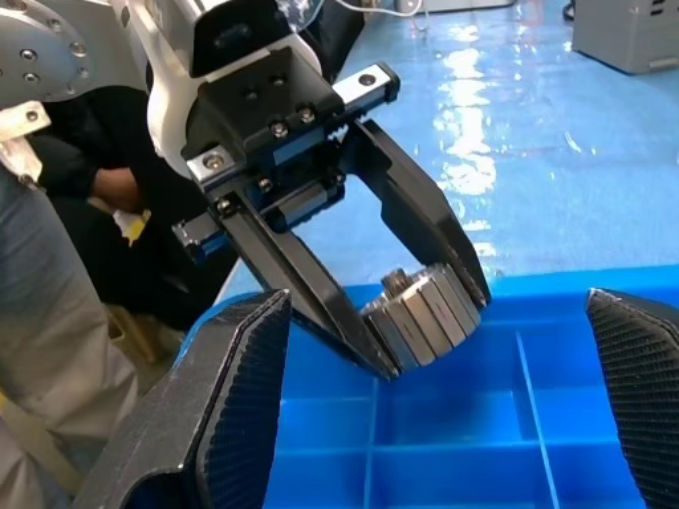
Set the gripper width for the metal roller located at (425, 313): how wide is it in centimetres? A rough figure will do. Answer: 3cm
